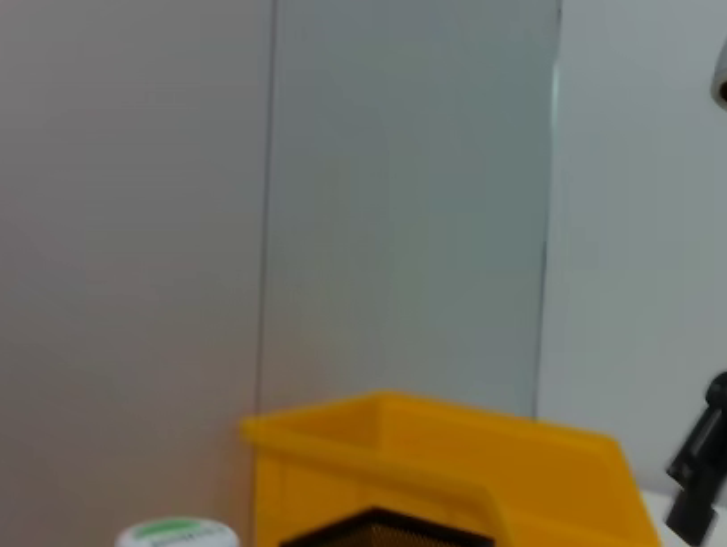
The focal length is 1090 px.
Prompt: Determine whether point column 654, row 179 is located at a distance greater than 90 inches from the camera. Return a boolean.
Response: False

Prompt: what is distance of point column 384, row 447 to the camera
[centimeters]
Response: 75.0

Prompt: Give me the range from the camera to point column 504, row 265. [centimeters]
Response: 93.5

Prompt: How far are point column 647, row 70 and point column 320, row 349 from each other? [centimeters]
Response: 44.4

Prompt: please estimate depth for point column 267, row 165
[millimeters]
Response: 681

